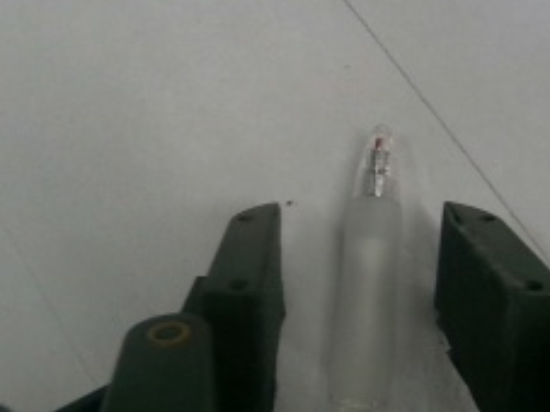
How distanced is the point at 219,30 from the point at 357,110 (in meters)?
0.037

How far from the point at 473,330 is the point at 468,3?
0.081 m

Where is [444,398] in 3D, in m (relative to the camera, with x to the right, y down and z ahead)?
(0.035, 0.040, 0.105)

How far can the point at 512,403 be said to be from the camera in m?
0.069

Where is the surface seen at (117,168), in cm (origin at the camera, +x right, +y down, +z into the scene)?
(-3.5, -0.8, 12.0)

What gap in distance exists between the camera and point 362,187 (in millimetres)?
114

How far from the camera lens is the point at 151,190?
11.9cm

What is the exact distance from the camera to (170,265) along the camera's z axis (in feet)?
0.378

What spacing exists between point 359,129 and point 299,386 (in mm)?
57

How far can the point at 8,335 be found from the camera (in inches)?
4.54

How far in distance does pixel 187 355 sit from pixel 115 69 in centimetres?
8.3

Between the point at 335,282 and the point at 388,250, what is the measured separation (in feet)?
0.043

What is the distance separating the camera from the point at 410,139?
116 millimetres

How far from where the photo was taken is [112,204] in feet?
0.390

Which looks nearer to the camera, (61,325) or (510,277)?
(510,277)

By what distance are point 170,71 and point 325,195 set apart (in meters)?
0.046

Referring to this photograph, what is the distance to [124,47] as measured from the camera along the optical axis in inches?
4.95

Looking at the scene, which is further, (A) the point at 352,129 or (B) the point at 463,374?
(A) the point at 352,129

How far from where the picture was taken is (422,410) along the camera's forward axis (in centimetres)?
10.5

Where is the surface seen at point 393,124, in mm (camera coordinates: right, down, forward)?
(27, -18, 117)

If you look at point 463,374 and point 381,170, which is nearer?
point 463,374
